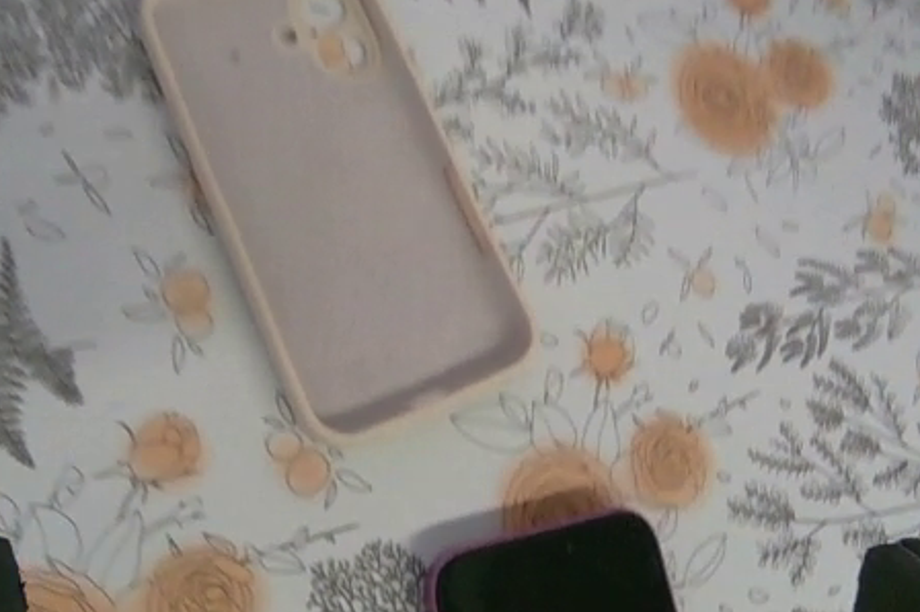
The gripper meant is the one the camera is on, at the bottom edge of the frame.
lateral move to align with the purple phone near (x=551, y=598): 3 centimetres right
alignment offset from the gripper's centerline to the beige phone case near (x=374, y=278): 2 centimetres left, then 4 centimetres down
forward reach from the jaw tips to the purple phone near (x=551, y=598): 11 centimetres
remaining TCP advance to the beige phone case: 17 centimetres
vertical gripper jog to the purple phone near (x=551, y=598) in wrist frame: 11 centimetres down
